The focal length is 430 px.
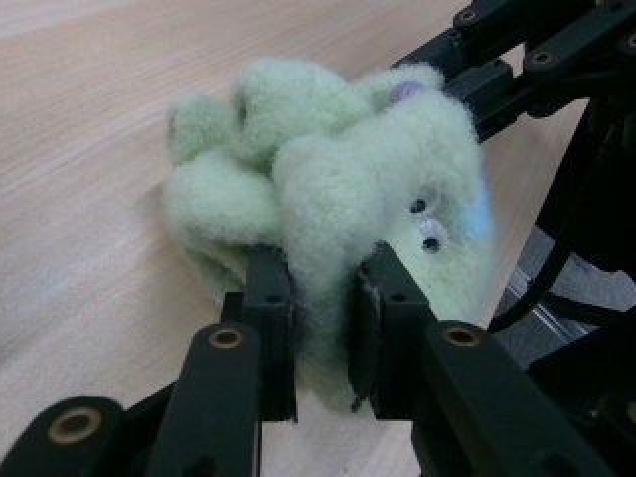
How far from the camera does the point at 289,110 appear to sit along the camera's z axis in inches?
3.76

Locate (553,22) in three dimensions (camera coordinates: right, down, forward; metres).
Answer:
(0.084, -0.077, 0.160)

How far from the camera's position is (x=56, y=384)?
98 mm

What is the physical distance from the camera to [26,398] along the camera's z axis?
0.094 metres

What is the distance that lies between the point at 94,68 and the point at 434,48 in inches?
4.66

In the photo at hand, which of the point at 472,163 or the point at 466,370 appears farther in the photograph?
the point at 472,163

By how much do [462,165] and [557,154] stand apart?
0.225 metres

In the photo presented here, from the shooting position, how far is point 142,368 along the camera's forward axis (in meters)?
0.109

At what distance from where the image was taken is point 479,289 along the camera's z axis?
103 millimetres

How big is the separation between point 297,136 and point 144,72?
0.298 ft

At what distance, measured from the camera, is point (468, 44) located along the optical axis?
0.526ft

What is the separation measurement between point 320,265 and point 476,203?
0.039 m

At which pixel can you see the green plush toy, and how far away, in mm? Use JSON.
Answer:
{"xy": [328, 187], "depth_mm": 81}

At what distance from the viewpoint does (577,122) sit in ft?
1.045

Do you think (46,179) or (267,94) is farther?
(46,179)

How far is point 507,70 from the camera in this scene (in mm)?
132

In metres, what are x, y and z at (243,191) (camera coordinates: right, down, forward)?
(-0.017, -0.010, 0.094)

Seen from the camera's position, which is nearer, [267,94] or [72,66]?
[267,94]
